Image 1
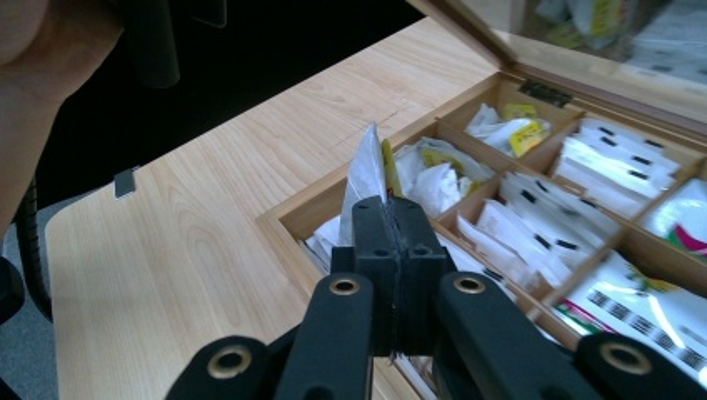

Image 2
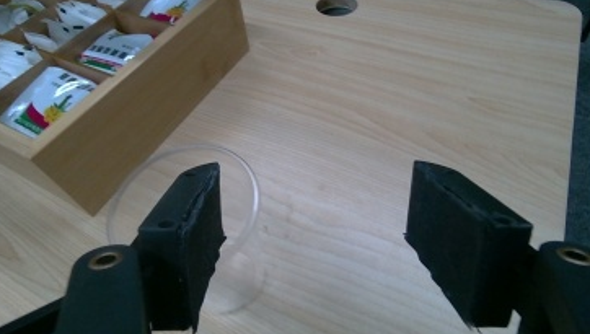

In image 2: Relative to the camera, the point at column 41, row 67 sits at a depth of eleven inches.
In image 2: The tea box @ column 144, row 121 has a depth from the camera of eleven inches.
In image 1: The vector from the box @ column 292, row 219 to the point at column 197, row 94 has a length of twenty-one inches.
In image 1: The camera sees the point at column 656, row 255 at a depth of seven inches.
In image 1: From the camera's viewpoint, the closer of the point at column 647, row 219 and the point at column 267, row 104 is the point at column 647, row 219.
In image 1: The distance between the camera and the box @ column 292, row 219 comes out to nine inches.
